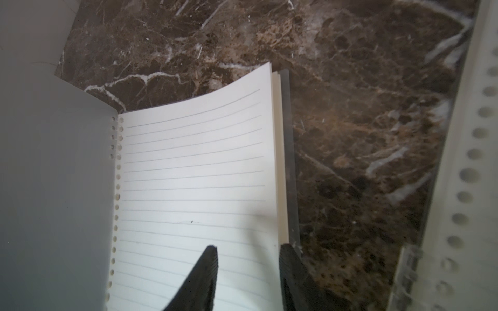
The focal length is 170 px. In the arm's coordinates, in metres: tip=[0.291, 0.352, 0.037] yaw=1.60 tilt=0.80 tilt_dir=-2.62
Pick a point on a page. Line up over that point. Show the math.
Page: pixel (196, 188)
Where the gripper would land: (264, 243)
Error right in the image ≈ -0.058 m
Error up in the image ≈ 0.035 m
Image right, in the arm's axes = (cos(yaw), sin(yaw)) = (cos(1.60), sin(1.60)) = (-0.029, 1.000)
Image up, in the arm's axes = (-sin(yaw), cos(yaw)) = (-1.000, -0.029)
Move = error right * image right + error up * image up = -0.058 * (-0.029, 1.000) + 0.035 * (-1.000, -0.029) = (-0.033, -0.059) m
Target = tip + move = (0.291, 0.352) + (-0.033, -0.059) = (0.258, 0.293) m
Length of the move = sqrt((-0.033)^2 + (-0.059)^2) = 0.068 m
Already lined up (within 0.02 m)? 0.068 >= 0.02, so no
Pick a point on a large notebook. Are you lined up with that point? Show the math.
Large notebook: pixel (128, 189)
Where the gripper would land: (264, 243)
Error right in the image ≈ -0.146 m
Error up in the image ≈ 0.035 m
Image right, in the arm's axes = (cos(yaw), sin(yaw)) = (cos(1.60), sin(1.60)) = (-0.029, 1.000)
Image up, in the arm's axes = (-sin(yaw), cos(yaw)) = (-1.000, -0.029)
Move = error right * image right + error up * image up = -0.146 * (-0.029, 1.000) + 0.035 * (-1.000, -0.029) = (-0.031, -0.147) m
Target = tip + move = (0.291, 0.352) + (-0.031, -0.147) = (0.260, 0.205) m
Length of the move = sqrt((-0.031)^2 + (-0.147)^2) = 0.150 m
Lined up (within 0.02 m)? 0.150 >= 0.02, so no
